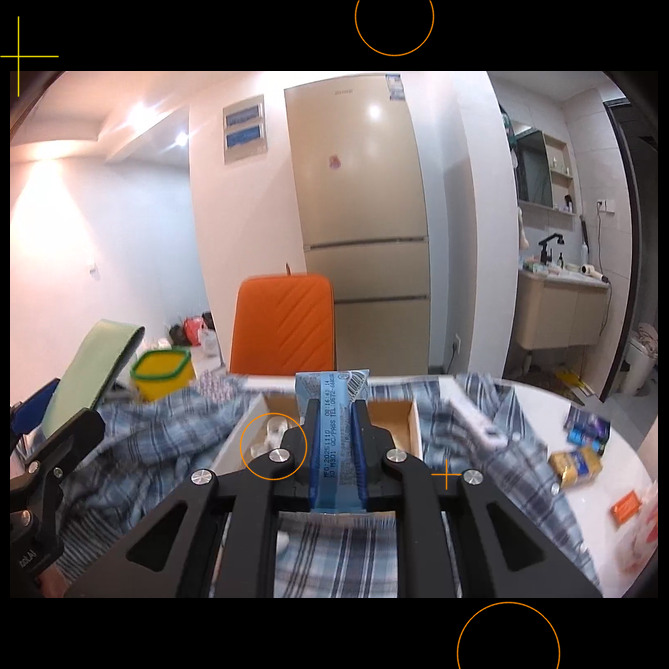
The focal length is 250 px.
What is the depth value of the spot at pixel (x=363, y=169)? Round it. Depth: 86 centimetres.
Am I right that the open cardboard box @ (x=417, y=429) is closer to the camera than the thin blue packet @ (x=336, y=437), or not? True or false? False.
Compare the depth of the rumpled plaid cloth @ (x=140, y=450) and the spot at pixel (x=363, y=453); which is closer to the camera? The spot at pixel (x=363, y=453) is the nearer one.
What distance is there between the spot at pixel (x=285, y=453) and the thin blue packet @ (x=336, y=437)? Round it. Close to 3 centimetres.
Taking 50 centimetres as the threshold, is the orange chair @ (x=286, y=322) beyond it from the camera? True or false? True.
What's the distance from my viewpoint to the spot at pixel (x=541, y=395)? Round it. That's 35 centimetres.
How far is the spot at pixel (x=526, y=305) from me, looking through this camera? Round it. Somewhere near 106 centimetres.
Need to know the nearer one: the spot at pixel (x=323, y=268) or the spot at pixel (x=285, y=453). Going with the spot at pixel (x=285, y=453).
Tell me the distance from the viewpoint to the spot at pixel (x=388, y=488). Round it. Maybe 7 centimetres.
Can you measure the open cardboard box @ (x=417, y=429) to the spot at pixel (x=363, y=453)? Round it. approx 25 centimetres
